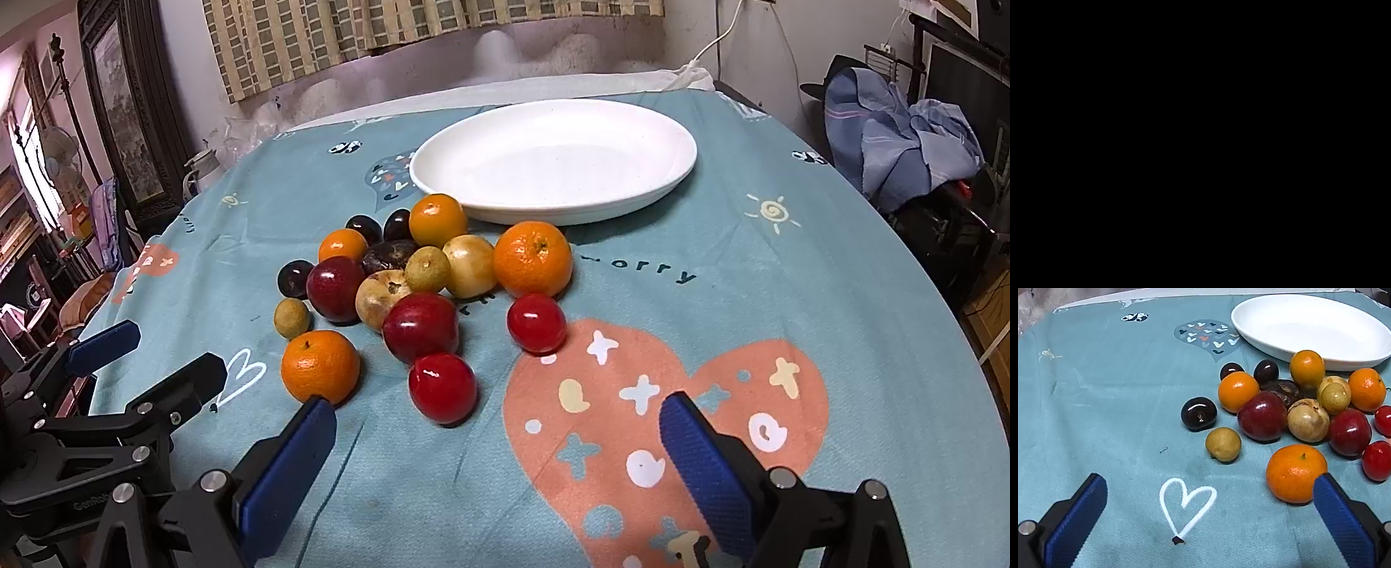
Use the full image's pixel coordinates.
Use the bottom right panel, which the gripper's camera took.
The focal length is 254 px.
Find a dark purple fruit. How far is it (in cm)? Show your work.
Location: (1199, 414)
Edge pixels: (1181, 418), (1216, 409)
Span in pixels = sqrt((1216 - 1181)**2 + (418 - 409)**2) = 36 px
Physical span ~ 3.2 cm
Distance from the camera = focal length * physical span / span in pixels = 254 * 3.2 / 36 = 22.6 cm
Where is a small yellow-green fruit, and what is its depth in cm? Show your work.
Location: (1223, 445)
Edge pixels: (1208, 435), (1240, 453)
Span in pixels = sqrt((1240 - 1208)**2 + (453 - 435)**2) = 37 px
Physical span ~ 2.9 cm
Distance from the camera = focal length * physical span / span in pixels = 254 * 2.9 / 37 = 19.9 cm
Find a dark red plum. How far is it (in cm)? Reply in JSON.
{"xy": [1349, 432], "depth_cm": 17.4}
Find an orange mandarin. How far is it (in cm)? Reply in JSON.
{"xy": [1296, 472], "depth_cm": 15.3}
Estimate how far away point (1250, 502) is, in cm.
17.0
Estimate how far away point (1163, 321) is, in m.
0.438
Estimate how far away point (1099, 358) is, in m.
0.347
